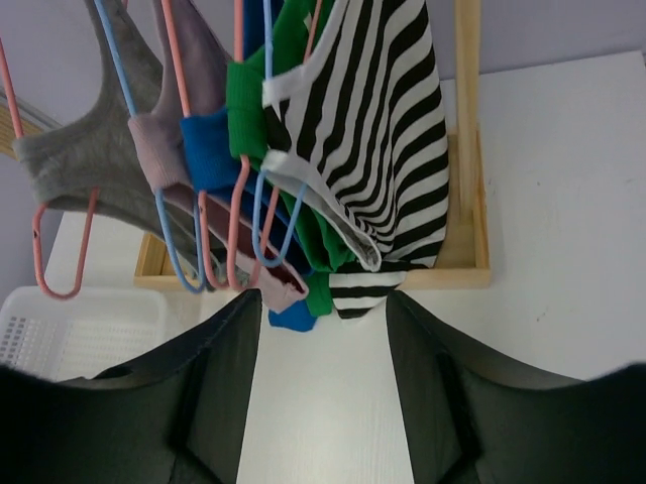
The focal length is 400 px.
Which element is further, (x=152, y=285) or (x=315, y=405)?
(x=152, y=285)

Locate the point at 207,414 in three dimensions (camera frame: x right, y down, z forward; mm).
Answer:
(-25, 36, 84)

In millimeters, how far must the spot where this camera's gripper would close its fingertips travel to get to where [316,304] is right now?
420

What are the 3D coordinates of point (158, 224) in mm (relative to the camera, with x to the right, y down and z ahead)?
(-176, -23, 413)

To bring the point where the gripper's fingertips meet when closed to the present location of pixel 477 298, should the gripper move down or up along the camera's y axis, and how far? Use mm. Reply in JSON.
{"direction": "down", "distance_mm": 53}

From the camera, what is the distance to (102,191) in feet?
1.083

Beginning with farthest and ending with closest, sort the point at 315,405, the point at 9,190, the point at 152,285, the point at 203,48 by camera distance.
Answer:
the point at 9,190, the point at 152,285, the point at 315,405, the point at 203,48

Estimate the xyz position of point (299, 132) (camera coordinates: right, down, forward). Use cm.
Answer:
(-1.7, -7.0, 24.3)

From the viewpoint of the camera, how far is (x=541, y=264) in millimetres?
533

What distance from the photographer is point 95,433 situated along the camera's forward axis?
4.9 centimetres

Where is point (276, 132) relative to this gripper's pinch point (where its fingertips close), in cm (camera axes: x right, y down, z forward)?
(-2.7, -8.3, 7.1)

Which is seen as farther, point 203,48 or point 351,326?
point 351,326

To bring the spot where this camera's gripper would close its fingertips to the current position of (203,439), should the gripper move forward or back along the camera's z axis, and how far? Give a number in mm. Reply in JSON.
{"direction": "back", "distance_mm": 68}

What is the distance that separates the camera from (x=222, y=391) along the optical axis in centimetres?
9.6

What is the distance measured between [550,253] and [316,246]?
0.361 m

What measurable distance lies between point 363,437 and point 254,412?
16.7cm

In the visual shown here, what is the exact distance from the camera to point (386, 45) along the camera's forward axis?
36.1 centimetres

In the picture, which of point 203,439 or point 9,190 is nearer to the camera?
point 203,439

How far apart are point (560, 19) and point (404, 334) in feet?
2.122

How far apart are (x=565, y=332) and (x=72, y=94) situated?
0.965 metres

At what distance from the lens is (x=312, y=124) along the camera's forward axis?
0.842 ft

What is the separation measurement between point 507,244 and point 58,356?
2.634 feet

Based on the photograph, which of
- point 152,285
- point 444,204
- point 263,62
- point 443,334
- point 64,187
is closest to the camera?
point 443,334

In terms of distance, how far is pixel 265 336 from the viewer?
2.035ft

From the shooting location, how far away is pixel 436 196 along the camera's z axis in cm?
50.9

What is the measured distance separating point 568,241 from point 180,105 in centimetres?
51.6

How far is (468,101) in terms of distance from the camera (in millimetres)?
334
